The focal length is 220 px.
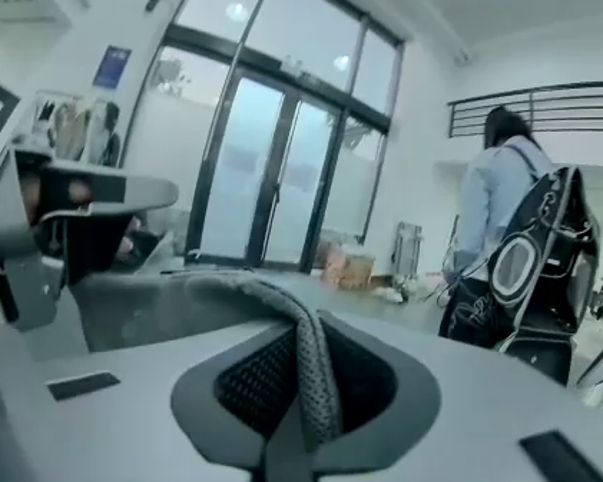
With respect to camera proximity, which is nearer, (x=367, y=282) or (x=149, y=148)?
(x=149, y=148)

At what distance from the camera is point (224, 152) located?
91.28 inches

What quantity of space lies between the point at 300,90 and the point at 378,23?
2.237 metres

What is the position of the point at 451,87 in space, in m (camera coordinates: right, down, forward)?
(3.080, -3.020, 3.145)

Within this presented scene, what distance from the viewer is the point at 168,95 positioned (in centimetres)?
186.6

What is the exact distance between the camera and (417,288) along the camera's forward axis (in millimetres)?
3316

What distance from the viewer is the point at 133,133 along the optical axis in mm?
1854

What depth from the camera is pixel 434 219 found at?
3.865 metres

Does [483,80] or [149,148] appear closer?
[149,148]

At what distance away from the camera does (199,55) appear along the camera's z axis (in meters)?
1.821

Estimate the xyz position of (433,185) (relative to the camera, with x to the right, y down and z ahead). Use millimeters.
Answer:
(2489, -994, 3585)

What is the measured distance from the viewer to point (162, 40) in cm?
156.1

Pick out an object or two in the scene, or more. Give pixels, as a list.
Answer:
- backpack [534,252]

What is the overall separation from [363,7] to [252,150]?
3.137 m

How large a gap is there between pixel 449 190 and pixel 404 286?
93.72 inches

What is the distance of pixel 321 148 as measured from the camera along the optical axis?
280.9 centimetres

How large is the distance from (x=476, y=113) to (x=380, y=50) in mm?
2102
